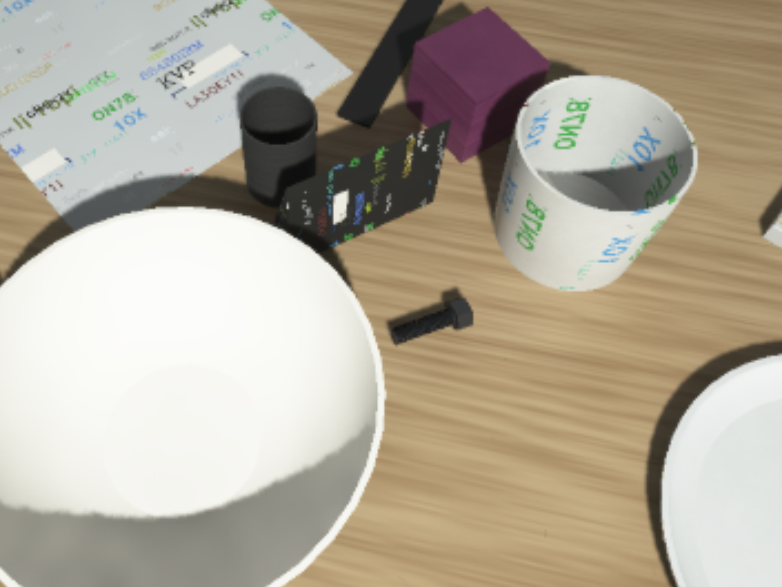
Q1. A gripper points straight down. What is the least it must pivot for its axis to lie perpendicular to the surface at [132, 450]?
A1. 0°

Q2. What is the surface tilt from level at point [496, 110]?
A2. 90°

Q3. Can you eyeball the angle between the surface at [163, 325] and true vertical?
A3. 53°

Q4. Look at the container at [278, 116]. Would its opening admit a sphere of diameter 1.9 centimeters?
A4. yes

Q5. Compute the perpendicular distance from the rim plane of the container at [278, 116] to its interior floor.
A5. 5.5 centimeters

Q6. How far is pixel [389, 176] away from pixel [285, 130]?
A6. 8.2 centimeters

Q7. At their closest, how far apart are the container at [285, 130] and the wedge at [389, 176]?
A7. 1.1 centimeters

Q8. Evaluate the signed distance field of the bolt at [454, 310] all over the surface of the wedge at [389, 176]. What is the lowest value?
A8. 6.3 centimeters

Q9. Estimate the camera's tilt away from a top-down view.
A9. 29°

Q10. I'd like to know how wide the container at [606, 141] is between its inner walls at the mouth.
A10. 8.7 centimeters

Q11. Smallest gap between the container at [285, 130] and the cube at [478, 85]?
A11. 7.9 centimeters

